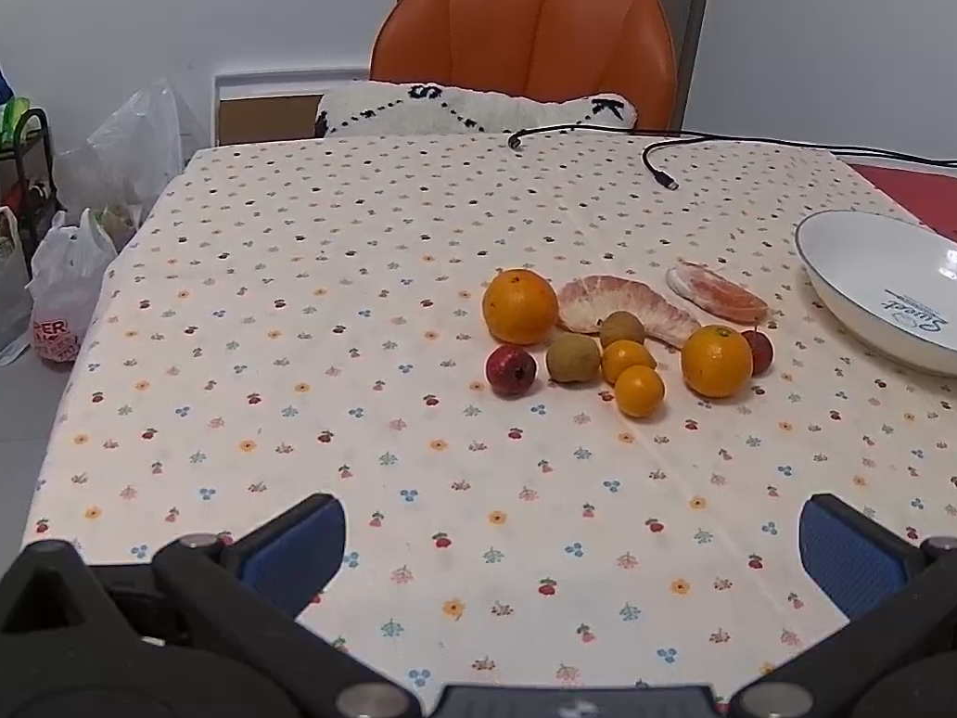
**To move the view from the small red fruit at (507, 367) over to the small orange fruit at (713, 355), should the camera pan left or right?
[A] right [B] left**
A

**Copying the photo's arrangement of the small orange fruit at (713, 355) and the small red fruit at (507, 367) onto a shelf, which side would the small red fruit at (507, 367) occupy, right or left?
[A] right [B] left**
B

